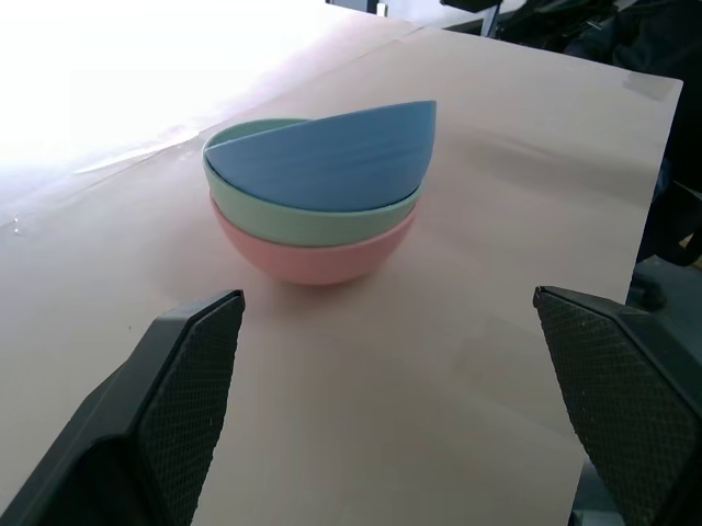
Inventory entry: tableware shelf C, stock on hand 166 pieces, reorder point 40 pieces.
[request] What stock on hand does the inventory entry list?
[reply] 166 pieces
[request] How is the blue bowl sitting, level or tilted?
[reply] The blue bowl is tilted to one side.
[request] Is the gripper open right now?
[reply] Yes, its jaws are apart.
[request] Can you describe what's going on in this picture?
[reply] Three bowls in pink, green and blue are stacked on a pale, flat surface. Two dark gripper fingers with textured pads reach in from the bottom corners, and bright light washes out the upper left. Some dark items are visible beyond the surface at the upper right.
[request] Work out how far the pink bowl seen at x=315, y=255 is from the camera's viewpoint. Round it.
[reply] 0.23 m from the camera.
